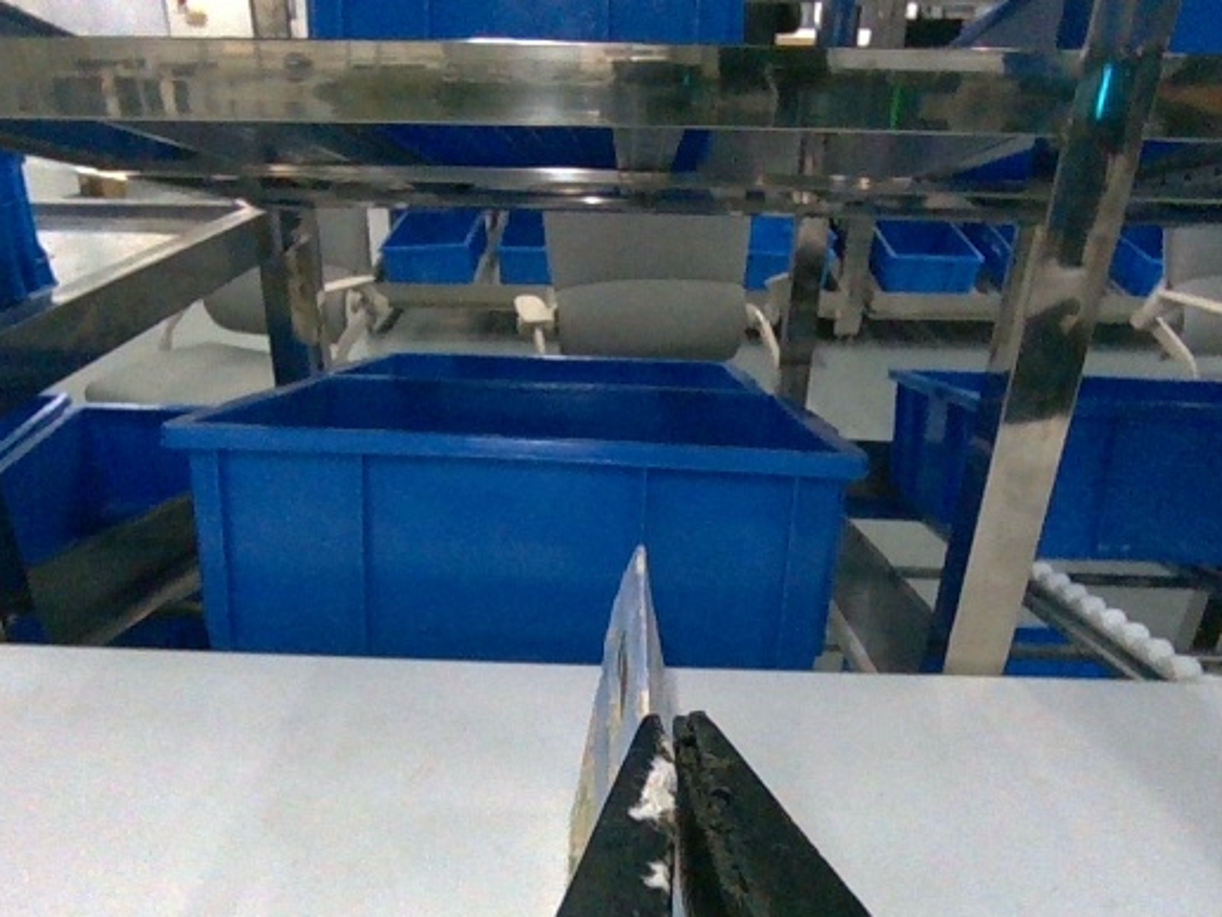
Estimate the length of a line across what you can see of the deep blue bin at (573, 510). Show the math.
Physical span ~ 43.3 cm
Opposite edges: (195, 501), (842, 518)
Span in pixels = sqrt((842 - 195)**2 + (518 - 501)**2) = 647 px
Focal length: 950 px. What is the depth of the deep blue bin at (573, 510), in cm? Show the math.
Distance from the camera = focal length * physical span / span in pixels = 950 * 43.3 / 647 = 63.6 cm
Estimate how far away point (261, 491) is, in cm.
63.5
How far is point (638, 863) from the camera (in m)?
0.077
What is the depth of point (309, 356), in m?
1.259
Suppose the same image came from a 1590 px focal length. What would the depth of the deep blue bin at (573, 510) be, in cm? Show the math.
Distance from the camera = focal length * physical span / span in pixels = 1590 * 43.3 / 647 = 106.4 cm
